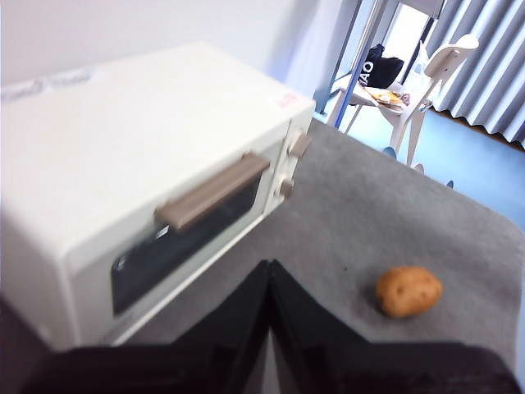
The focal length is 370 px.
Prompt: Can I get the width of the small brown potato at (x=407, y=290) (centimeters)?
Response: About 6.1 centimeters

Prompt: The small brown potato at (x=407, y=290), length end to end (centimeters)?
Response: About 8.9 centimeters

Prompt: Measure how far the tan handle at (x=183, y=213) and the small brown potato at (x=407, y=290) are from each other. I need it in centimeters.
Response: About 32.5 centimeters

